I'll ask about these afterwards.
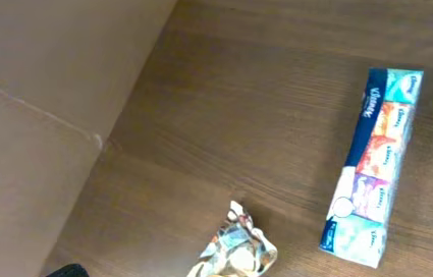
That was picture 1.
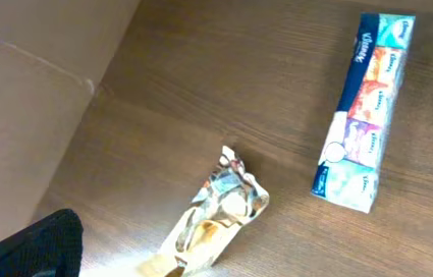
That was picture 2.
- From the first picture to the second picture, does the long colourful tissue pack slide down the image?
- No.
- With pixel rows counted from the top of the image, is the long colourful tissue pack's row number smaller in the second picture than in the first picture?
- Yes.
